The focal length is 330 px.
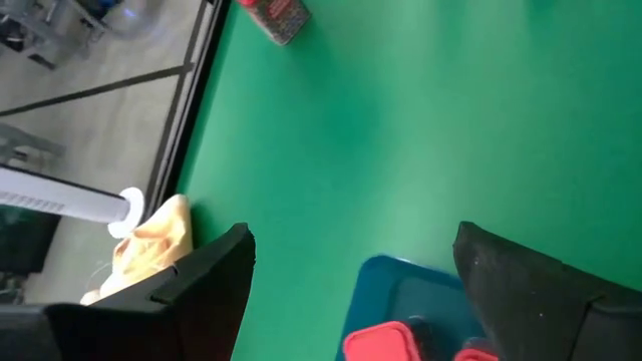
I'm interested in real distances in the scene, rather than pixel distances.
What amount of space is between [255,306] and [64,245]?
7.775ft

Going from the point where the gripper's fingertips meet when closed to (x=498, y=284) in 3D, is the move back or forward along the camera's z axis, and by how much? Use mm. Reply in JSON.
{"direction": "back", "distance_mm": 27}

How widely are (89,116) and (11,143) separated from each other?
2.119 ft

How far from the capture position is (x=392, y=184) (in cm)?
32.8

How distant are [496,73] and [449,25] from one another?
0.083m

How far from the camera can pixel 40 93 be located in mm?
3113

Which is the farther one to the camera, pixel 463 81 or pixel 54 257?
pixel 54 257

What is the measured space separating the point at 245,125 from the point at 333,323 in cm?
28.3

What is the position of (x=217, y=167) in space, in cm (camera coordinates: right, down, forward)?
(-14.8, -2.1, 45.0)

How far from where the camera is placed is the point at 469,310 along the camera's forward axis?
262 mm

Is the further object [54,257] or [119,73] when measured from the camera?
[119,73]

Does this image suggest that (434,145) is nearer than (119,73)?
Yes

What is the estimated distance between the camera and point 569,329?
0.202 ft

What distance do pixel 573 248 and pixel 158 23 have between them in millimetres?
3031

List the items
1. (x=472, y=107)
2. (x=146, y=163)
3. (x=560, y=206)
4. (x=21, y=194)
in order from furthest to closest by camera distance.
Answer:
1. (x=146, y=163)
2. (x=21, y=194)
3. (x=472, y=107)
4. (x=560, y=206)

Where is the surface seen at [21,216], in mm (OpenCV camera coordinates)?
(-2051, 222, 2178)

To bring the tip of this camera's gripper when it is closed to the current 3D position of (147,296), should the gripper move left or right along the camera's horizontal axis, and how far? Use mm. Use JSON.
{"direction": "left", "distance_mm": 43}

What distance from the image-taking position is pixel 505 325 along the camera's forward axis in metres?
0.080

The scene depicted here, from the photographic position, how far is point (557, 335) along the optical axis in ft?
0.211

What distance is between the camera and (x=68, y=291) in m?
1.896

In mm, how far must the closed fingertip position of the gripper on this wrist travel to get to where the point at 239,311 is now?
42

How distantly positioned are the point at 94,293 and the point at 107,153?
2200 millimetres

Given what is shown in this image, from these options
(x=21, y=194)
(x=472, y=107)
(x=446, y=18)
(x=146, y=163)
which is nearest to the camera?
(x=472, y=107)

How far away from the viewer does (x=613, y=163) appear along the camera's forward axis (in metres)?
0.250

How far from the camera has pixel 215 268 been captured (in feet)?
0.244

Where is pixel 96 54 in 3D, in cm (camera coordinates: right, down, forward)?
(-201.8, -114.4, 285.2)

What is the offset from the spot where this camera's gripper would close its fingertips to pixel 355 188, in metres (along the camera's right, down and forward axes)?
(0.023, -0.014, 0.235)
